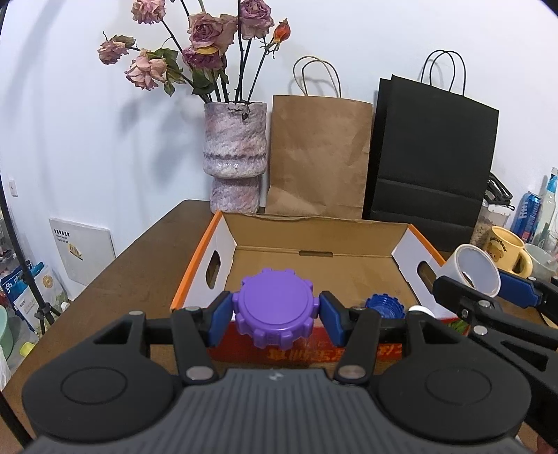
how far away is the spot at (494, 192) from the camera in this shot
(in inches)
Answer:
about 16.5 inches
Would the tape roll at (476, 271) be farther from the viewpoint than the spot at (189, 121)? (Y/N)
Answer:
N
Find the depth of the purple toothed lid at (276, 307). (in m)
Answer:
about 0.141 meters
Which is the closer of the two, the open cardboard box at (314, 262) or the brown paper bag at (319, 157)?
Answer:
the open cardboard box
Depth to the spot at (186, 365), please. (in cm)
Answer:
about 6.2 centimeters
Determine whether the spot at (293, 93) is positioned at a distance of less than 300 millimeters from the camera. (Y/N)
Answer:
N
